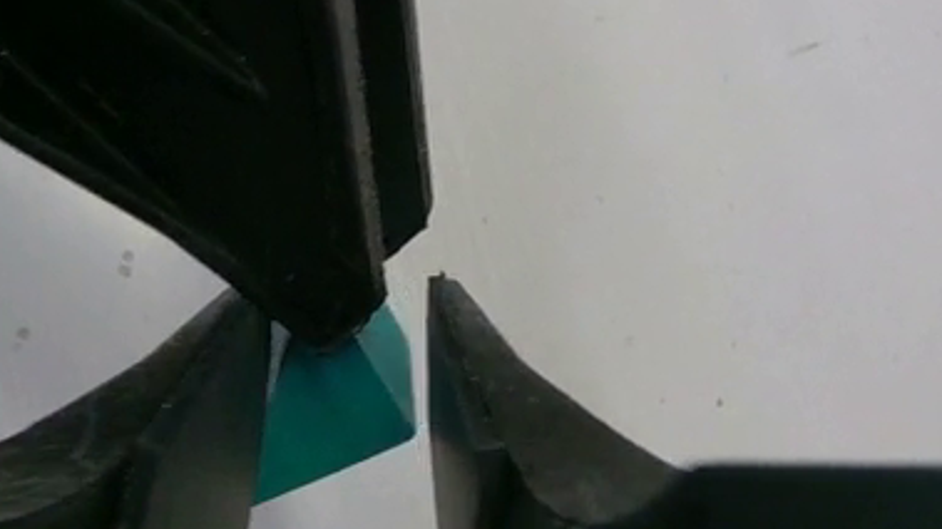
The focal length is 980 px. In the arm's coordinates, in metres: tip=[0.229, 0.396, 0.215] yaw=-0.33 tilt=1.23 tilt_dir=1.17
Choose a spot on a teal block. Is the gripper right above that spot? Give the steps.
Teal block: at (341, 408)
Spot straight below the gripper: (343, 301)
Error right in the image ~ 0.000 m
Error up in the image ~ -0.016 m
Image right, in the arm's axes = (cos(yaw), sin(yaw)) = (cos(-0.33), sin(-0.33)) = (0.946, -0.324)
Image up, in the arm's axes = (-sin(yaw), cos(yaw)) = (0.324, 0.946)
Move = error right * image right + error up * image up = 0.000 * (0.946, -0.324) + (-0.016) * (0.324, 0.946) = (-0.005, -0.015) m
Target = tip + move = (0.229, 0.396) + (-0.005, -0.015) = (0.224, 0.381) m
Distance to move = sqrt((-0.005)**2 + (-0.015)**2) = 0.016 m
Lined up (within 0.02 m)? 0.016 < 0.02, so yes
